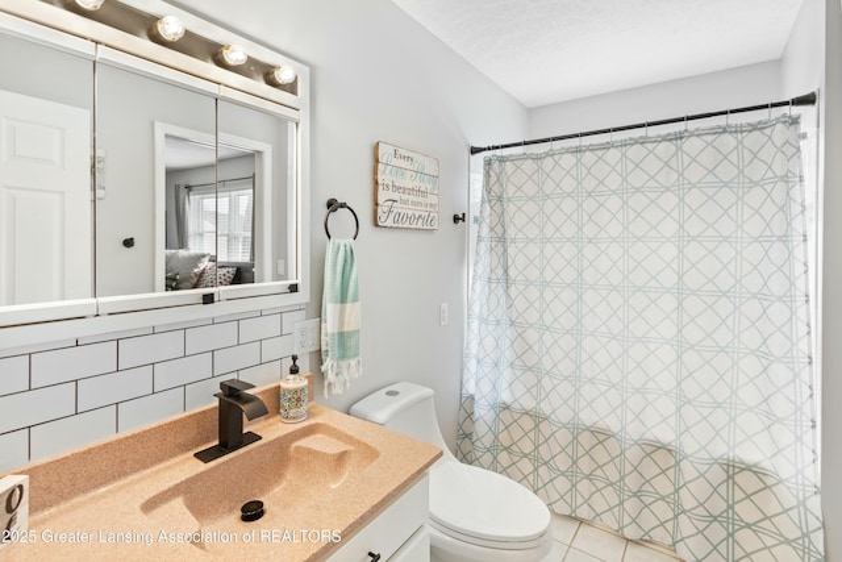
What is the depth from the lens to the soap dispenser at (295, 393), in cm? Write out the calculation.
Edge pixels: (294, 354), (294, 423)
Physical size parallel to the image plane ~ 21.3 cm
Size in pixels = 423 - 354 = 69 px
Focal length ~ 410 px
Depth = focal length * physical size / size in pixels = 410 * 21.3 / 69 = 126.6 cm
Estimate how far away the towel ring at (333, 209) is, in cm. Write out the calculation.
Edge pixels: (330, 198), (330, 239)
Physical size parallel to the image plane ~ 14.9 cm
Size in pixels = 239 - 198 = 41 px
Depth = focal length * physical size / size in pixels = 410 * 14.9 / 41 = 149.0 cm
